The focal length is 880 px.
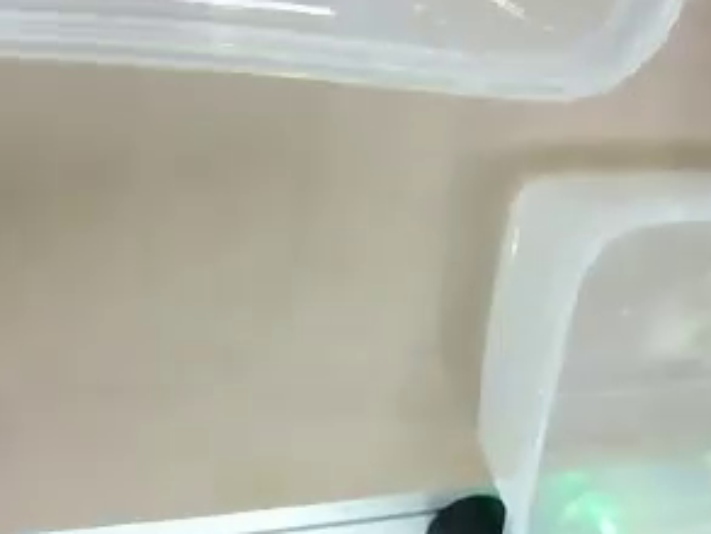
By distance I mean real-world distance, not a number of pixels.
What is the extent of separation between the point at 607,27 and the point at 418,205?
13.5 centimetres

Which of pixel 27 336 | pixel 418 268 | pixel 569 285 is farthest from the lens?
pixel 418 268

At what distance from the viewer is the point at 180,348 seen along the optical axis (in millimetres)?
436

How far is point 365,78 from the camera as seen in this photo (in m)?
0.399

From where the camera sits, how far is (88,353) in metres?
0.422

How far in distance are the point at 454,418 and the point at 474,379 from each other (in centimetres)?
2.6

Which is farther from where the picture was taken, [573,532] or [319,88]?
[573,532]

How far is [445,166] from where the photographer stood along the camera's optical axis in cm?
43.7

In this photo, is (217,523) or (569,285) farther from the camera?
(217,523)

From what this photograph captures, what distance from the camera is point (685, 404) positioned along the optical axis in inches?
21.83

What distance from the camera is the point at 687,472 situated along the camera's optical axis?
54.9 centimetres

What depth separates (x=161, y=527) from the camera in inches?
25.63

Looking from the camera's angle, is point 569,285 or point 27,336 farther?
point 27,336

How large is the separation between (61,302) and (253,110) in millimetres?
129

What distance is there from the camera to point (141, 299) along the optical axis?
41.9 centimetres

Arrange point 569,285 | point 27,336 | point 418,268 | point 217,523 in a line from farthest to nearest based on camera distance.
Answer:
point 217,523
point 418,268
point 27,336
point 569,285

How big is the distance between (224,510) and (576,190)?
0.861ft

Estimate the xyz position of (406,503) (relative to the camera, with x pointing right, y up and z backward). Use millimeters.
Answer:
(44, -197, -717)

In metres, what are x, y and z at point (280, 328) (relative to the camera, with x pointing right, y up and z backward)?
(-0.038, -0.031, -0.447)

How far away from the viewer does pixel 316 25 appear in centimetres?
39.1

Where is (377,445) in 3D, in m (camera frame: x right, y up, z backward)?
(0.013, -0.102, -0.497)

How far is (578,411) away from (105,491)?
0.287m

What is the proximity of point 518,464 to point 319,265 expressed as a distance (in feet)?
0.452
